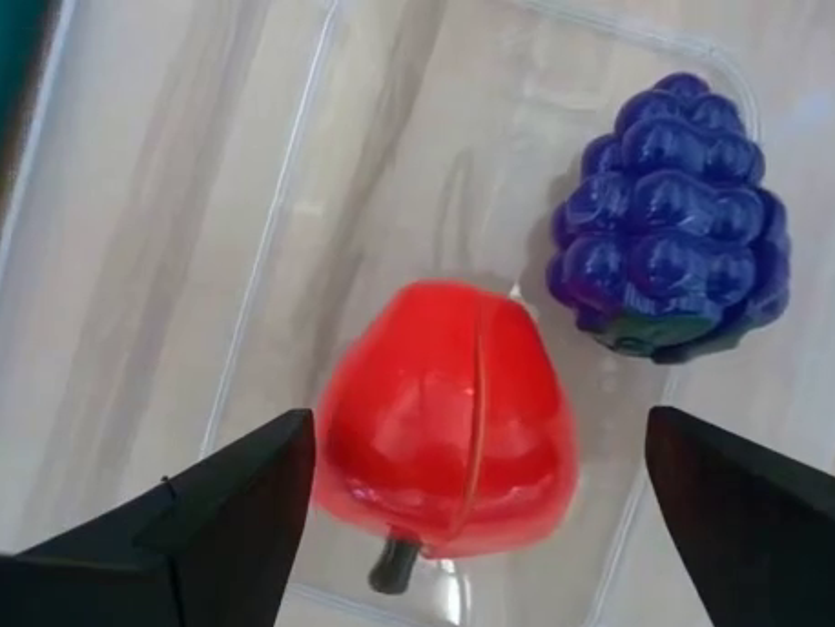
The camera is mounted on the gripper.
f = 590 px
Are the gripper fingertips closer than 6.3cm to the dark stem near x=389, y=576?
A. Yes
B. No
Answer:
A
